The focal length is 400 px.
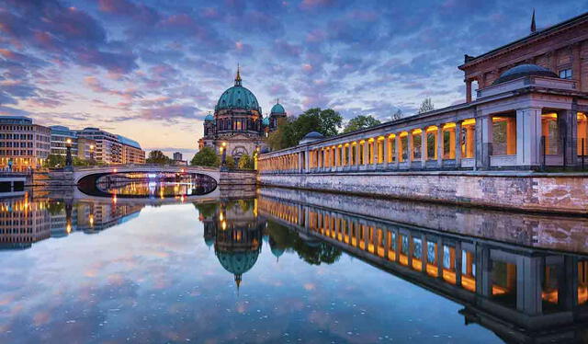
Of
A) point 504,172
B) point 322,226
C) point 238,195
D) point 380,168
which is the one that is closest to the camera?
point 322,226

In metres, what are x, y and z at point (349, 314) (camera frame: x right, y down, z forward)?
(1.01, 2.59, 7.27)

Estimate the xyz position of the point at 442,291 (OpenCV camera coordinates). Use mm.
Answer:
(3231, 2591, 8672)

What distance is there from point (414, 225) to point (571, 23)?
26.6 metres

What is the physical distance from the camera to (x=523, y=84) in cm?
2433

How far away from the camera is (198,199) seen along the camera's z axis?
43.3 meters

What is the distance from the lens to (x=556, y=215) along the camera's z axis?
800 inches

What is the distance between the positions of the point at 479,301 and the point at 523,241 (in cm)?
721

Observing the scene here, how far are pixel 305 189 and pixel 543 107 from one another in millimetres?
40417

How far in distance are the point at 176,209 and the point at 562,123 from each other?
27.4 metres

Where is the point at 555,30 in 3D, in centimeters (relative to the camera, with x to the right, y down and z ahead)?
(2227, -1202, 3394)

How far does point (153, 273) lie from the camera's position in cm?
1033

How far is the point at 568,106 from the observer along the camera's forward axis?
983 inches

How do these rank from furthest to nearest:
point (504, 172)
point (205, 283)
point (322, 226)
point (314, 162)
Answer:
point (314, 162), point (504, 172), point (322, 226), point (205, 283)

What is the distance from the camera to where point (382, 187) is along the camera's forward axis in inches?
1529

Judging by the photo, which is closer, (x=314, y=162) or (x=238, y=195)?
(x=238, y=195)

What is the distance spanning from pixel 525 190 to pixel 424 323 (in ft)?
61.8

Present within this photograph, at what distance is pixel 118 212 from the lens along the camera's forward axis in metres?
27.8

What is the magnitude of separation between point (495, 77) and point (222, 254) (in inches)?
1500

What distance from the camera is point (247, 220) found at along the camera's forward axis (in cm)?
2281

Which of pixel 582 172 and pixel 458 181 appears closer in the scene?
pixel 582 172

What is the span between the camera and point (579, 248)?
1220 cm

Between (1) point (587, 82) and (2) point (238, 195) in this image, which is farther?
(2) point (238, 195)
